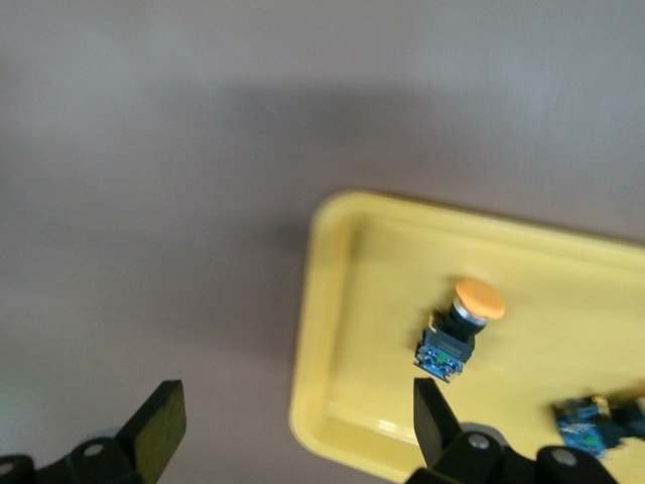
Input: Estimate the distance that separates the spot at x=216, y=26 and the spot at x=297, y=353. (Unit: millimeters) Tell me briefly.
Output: The spot at x=216, y=26 and the spot at x=297, y=353 sit about 286 millimeters from each other.
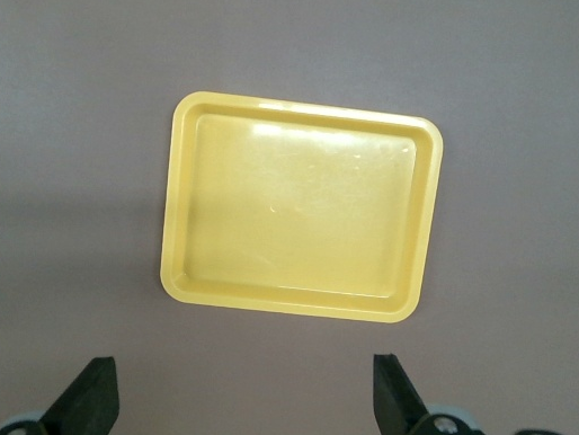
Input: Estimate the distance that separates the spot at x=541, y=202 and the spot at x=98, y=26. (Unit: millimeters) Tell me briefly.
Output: The spot at x=541, y=202 and the spot at x=98, y=26 sit about 612 millimeters from each other.
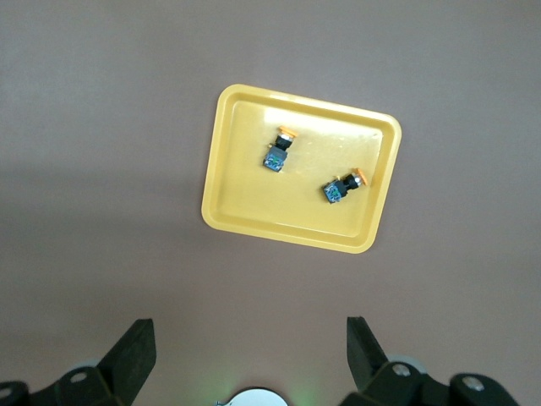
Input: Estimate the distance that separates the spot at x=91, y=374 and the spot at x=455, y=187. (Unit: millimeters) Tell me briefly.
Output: The spot at x=91, y=374 and the spot at x=455, y=187 sit about 675 millimeters from each other.
